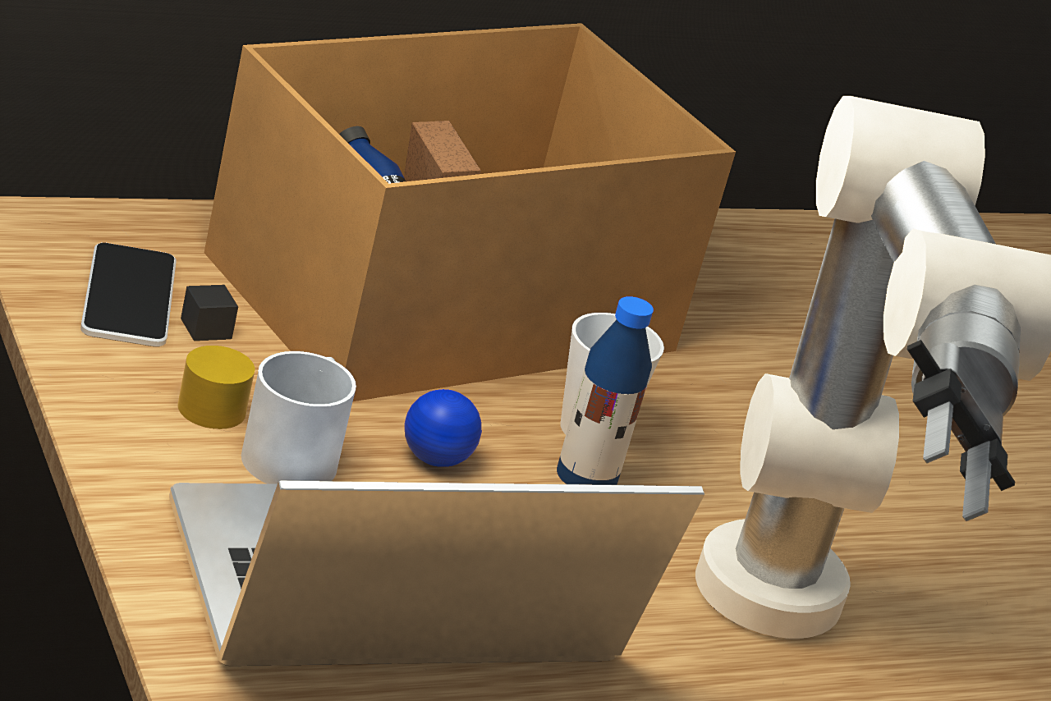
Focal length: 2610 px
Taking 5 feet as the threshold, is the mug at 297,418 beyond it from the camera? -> Yes
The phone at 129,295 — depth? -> 7.8 feet
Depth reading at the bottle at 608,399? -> 7.3 feet
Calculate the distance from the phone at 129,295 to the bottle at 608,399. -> 1.5 feet
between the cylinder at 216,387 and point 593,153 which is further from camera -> Point 593,153
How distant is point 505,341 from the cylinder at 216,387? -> 1.0 feet
